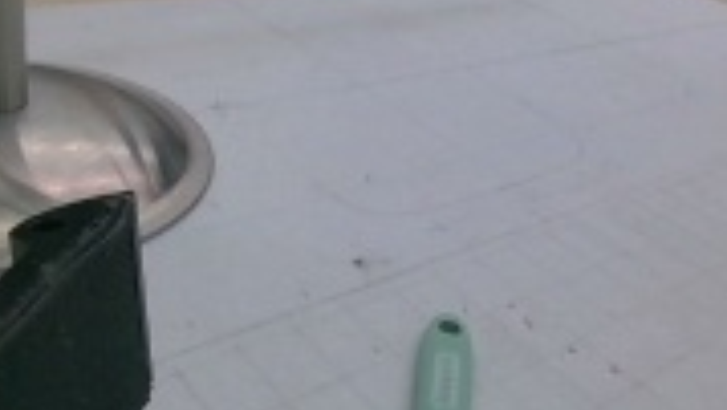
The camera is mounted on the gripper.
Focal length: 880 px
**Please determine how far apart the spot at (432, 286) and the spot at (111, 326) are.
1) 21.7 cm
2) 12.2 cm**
1

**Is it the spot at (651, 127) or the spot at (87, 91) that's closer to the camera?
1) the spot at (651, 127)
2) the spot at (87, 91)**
2

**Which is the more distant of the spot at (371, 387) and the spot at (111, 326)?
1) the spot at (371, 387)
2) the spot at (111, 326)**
1

